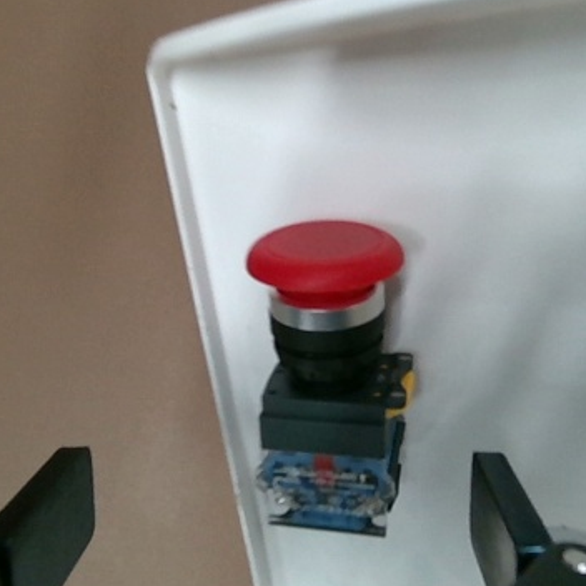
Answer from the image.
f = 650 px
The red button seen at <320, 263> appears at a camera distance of 17.0 cm.
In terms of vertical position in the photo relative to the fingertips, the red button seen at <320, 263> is further up.
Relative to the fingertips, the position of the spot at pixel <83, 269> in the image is higher.
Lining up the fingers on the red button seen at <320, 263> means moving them 0.8 cm right and 5.1 cm up.
